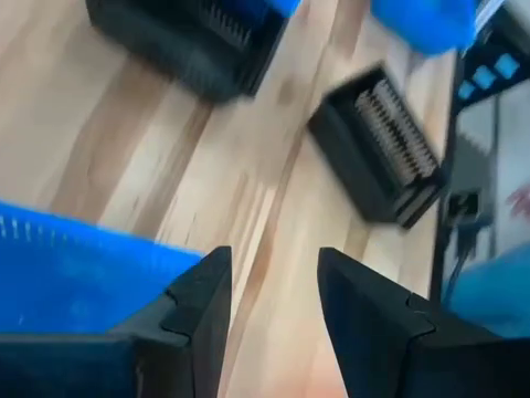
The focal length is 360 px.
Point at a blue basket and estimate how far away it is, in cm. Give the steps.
Position in the image: (434, 22)
Endpoints: (388, 27), (474, 27)
Size in the image = 474 - 388 = 86 px
Real size ≈ 11.9 cm
Depth = focal length * real size / size in the image = 360 * 11.9 / 86 = 49.8 cm
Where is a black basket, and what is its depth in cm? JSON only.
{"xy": [370, 137], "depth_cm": 42.9}
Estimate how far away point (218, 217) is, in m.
0.318
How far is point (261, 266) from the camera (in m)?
0.327
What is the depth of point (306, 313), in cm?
34.0
